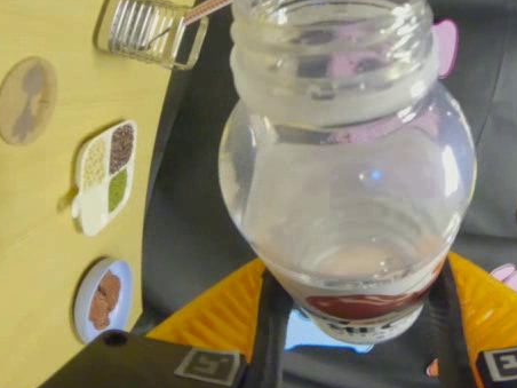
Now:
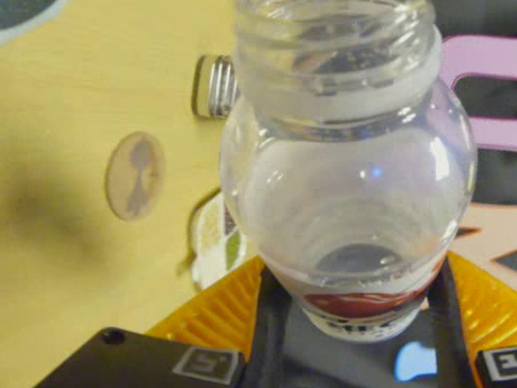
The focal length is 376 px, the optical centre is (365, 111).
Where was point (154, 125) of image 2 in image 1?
[52, 52]
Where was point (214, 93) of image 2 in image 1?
[116, 27]
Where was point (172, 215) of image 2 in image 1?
[58, 145]
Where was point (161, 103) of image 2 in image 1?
[63, 32]
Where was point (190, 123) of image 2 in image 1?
[89, 54]
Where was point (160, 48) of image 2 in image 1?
out of view
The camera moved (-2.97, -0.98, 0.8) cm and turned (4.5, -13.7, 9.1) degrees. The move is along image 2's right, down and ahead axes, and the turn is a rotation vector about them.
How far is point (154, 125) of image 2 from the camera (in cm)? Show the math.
Match in image 1: (52, 52)
Lens distortion: too large to triangulate
Estimated depth: about 30.3 cm
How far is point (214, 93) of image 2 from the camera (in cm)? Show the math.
Match in image 1: (116, 27)
Lens distortion: too large to triangulate
Estimated depth: about 37.1 cm
